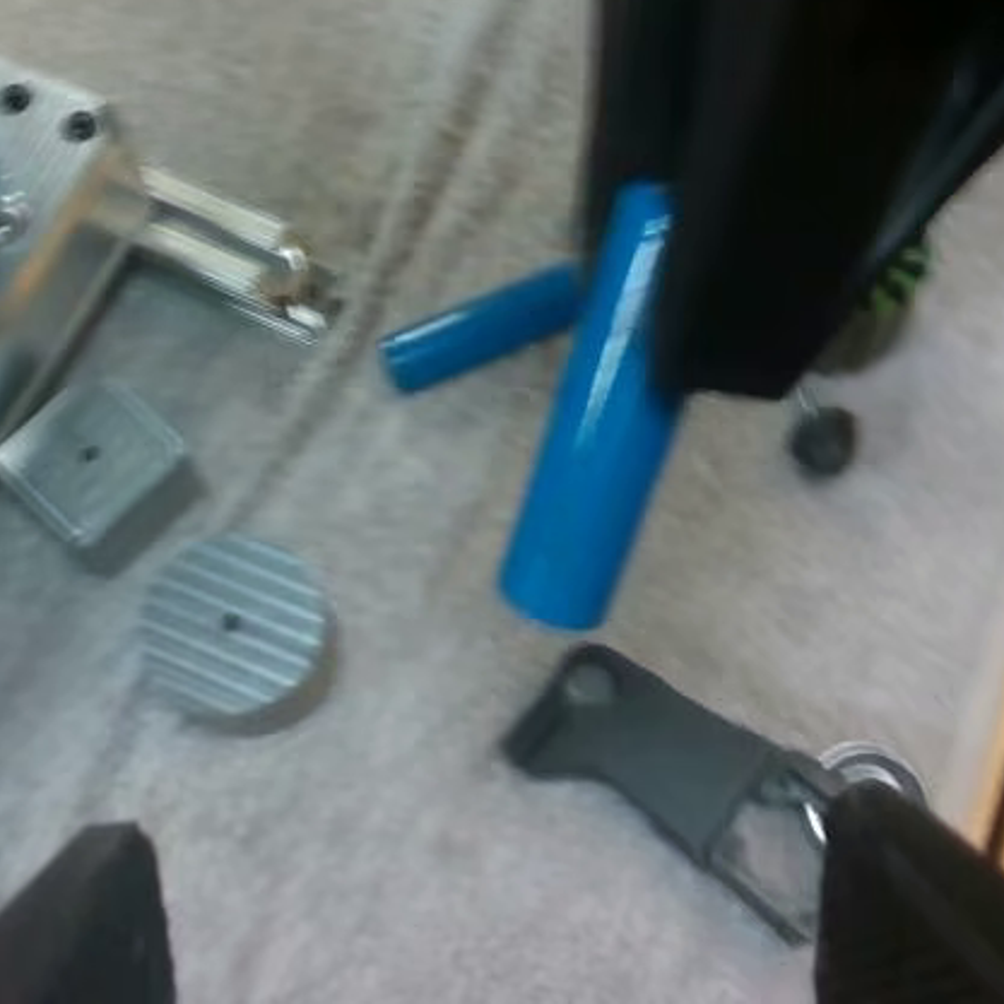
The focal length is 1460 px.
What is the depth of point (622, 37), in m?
0.185
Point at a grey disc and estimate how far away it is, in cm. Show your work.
Location: (234, 617)
Edge pixels: (235, 533), (235, 733)
Apparent size = 733 − 533 = 200 px
Physical size ≈ 5.2 cm
Depth = focal length × physical size / apparent size = 1460 × 5.2 / 200 = 38.0 cm
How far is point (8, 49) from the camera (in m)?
0.491
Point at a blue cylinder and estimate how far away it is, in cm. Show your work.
Location: (610, 436)
Edge pixels: (558, 392), (675, 429)
Apparent size = √((675 − 558)² + (429 − 392)²) = 123 px
Physical size ≈ 1.7 cm
Depth = focal length × physical size / apparent size = 1460 × 1.7 / 123 = 20.2 cm
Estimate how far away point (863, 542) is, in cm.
40.7
